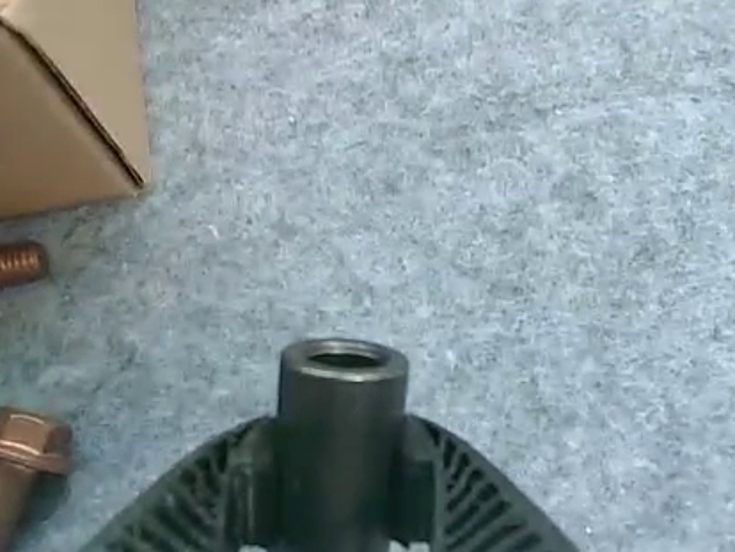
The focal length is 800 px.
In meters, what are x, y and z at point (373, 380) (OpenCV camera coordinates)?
(0.001, 0.015, 0.113)

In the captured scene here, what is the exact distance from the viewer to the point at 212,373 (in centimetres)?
18.1

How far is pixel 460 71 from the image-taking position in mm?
197

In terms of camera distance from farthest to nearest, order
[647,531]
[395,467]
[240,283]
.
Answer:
1. [240,283]
2. [647,531]
3. [395,467]

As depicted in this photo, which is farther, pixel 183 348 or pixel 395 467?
pixel 183 348

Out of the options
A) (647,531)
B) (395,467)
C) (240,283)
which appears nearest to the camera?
(395,467)

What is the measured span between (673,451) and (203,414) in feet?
0.33

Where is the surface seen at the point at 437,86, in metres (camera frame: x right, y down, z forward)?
(0.017, -0.047, 0.197)

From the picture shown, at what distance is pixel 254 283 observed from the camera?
0.614ft

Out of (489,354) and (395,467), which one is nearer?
(395,467)

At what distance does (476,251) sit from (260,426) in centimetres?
7.9

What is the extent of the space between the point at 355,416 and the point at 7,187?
111 mm

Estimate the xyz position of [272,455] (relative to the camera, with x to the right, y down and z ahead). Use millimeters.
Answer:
(-14, 26, 118)

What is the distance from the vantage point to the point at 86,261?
7.65 inches

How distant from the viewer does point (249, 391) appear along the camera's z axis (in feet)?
0.59

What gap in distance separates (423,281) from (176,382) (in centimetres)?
6.0

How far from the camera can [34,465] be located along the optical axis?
0.17m

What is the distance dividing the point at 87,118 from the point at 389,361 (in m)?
0.09

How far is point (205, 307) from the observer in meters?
0.19

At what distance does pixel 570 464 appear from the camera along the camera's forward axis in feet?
0.54

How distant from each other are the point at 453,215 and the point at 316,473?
3.45 inches

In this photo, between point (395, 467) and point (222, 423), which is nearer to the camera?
point (395, 467)

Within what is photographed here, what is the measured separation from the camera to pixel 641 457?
6.43 inches
